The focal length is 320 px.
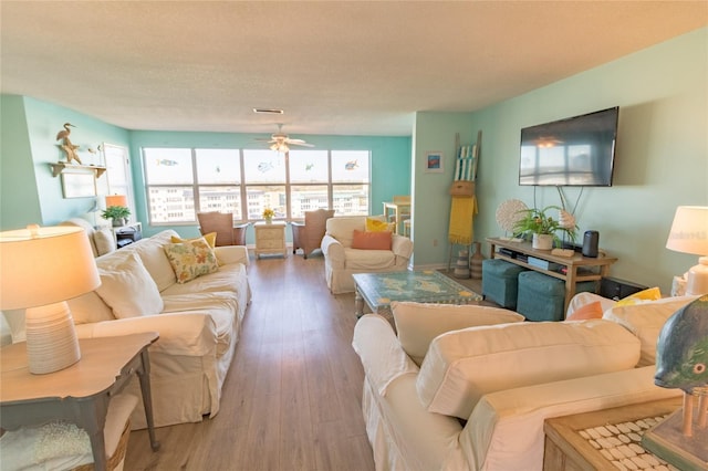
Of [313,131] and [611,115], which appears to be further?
[313,131]

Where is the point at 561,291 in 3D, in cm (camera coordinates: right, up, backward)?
(178, -48, -278)

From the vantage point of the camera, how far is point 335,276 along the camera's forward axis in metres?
3.88

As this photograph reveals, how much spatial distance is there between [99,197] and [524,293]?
18.8 ft

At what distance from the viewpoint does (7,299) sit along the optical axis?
1111 mm

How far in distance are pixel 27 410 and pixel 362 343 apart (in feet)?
4.11

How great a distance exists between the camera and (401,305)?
1.33m

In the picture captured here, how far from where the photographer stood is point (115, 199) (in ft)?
15.6

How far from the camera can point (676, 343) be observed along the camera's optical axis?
67 centimetres

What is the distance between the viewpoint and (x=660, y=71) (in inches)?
95.0

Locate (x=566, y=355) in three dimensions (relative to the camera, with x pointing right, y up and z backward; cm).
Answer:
(63, -35, -96)

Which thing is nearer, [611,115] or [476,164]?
[611,115]

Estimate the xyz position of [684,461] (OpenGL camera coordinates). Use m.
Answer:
(0.68, -0.46, -0.67)

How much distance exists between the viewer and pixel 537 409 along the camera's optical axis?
80 centimetres

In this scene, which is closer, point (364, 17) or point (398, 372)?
point (398, 372)

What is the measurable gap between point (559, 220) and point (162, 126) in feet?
19.6

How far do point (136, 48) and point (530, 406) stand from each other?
302cm

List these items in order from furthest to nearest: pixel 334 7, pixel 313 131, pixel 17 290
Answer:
pixel 313 131 → pixel 334 7 → pixel 17 290

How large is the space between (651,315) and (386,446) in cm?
112

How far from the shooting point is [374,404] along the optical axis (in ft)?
5.13

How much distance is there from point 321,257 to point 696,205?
4.71 m

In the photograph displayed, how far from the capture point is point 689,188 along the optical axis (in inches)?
89.2

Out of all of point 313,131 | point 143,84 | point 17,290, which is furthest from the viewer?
point 313,131
